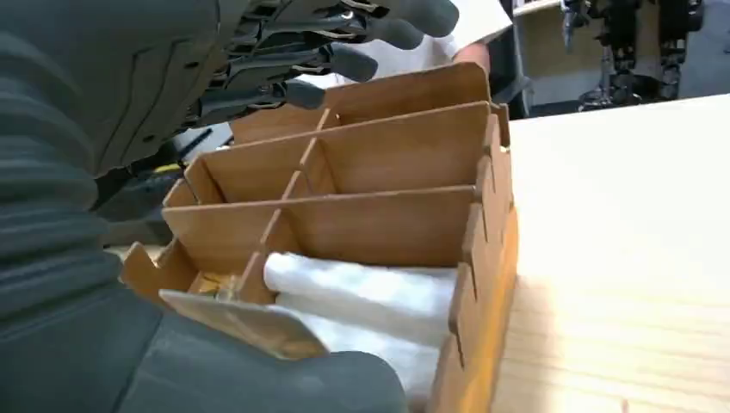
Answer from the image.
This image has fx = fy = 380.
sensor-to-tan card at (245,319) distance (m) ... 0.100
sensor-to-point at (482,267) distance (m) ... 0.149
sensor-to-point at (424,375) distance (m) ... 0.130
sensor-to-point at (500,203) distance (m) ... 0.183
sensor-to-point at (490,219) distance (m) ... 0.161
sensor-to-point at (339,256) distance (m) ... 0.199
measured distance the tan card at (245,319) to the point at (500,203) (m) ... 0.133
